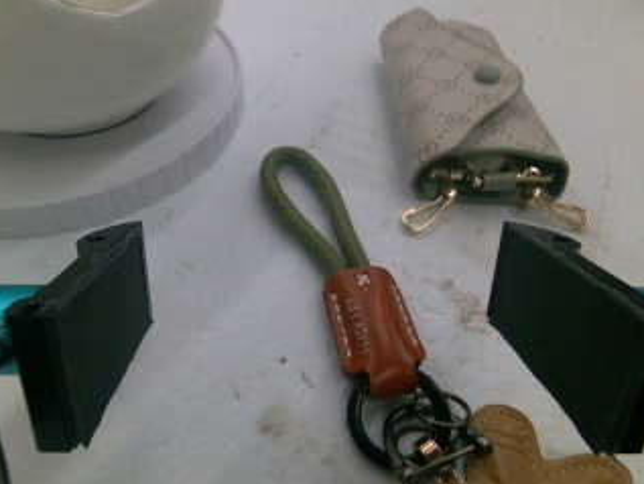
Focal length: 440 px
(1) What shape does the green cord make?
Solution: A long, narrow loop
(2) How far apart, point to point, are the tan leather charm @ column 539, row 460 and the spot at pixel column 129, row 397, in m? Just the number.
Solution: 0.113
(3) How far into the scene is the tan leather charm @ column 539, row 460, counting from the camera, in m? Just the number.
Solution: 0.122
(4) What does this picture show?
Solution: A green cord keychain with a brown leather piece and metal rings lies on a white surface between two black gripper jaws, near a patterned key case with gold clips and a white rounded object on a round base.
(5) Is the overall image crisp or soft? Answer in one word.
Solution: Soft
